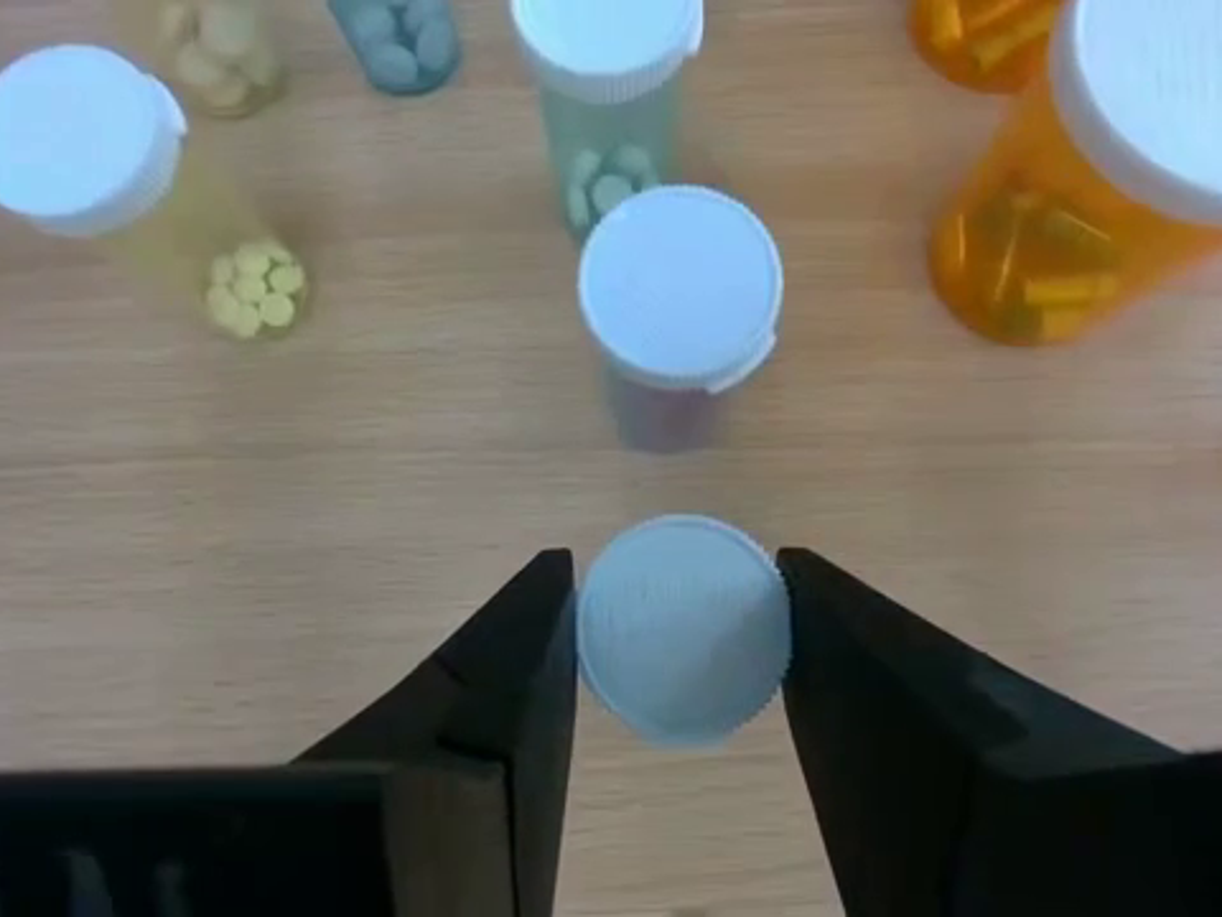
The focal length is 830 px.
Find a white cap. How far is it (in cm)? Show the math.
Location: (75, 136)
Edge pixels: (30, 220), (122, 58)
Apparent size = √((122 − 30)² + (220 − 58)²) = 186 px
True size ≈ 2.6 cm
Depth = focal length × true size / apparent size = 830 × 2.6 / 186 = 11.6 cm
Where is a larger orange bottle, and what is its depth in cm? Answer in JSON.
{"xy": [1213, 113], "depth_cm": 10.3}
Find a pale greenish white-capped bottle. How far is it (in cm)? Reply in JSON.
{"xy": [607, 49], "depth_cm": 11.2}
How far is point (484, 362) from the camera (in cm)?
16.9
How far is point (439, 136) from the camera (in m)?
0.18
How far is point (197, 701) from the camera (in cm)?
15.8
